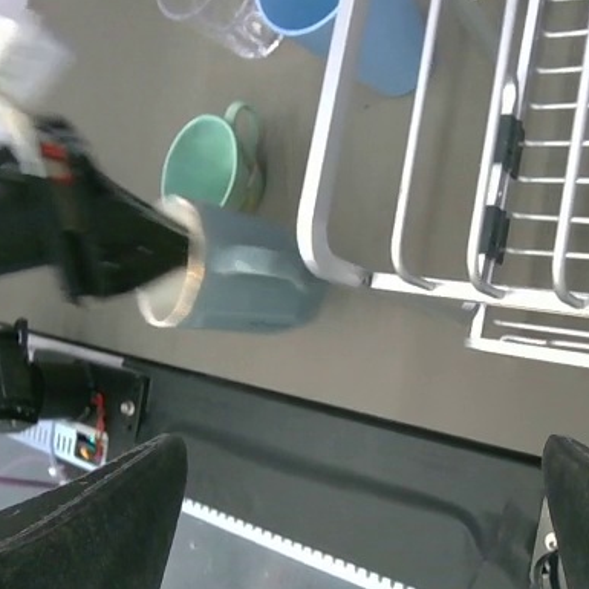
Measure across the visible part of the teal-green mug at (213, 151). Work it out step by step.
Physical size ≈ 7.9 cm
Edges: (172, 143), (258, 160)
Size in the image = √((258 − 172)² + (160 − 143)²) = 88 px
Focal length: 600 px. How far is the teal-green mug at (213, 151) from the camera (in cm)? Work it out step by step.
Distance from the camera = focal length × physical size / size in the image = 600 × 7.9 / 88 = 53.9 cm
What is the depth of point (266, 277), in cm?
38.3
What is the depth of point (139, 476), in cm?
11.9
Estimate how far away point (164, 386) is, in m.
0.60
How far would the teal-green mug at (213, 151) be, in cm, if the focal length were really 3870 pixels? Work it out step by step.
Distance from the camera = focal length × physical size / size in the image = 3870 × 7.9 / 88 = 347.4 cm
